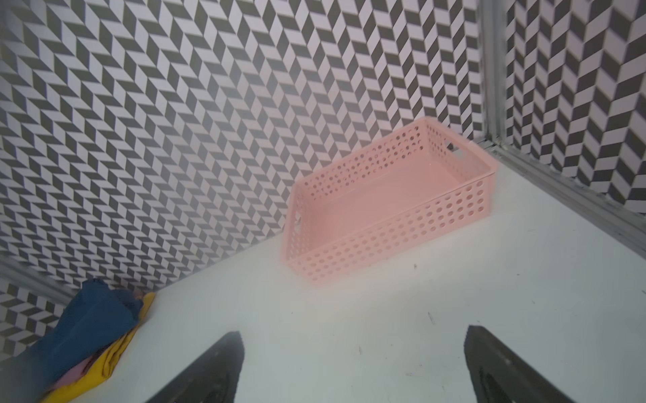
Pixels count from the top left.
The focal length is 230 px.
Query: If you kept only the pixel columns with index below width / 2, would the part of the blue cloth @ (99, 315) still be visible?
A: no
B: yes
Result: B
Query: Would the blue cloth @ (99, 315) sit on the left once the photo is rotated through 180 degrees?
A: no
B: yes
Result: A
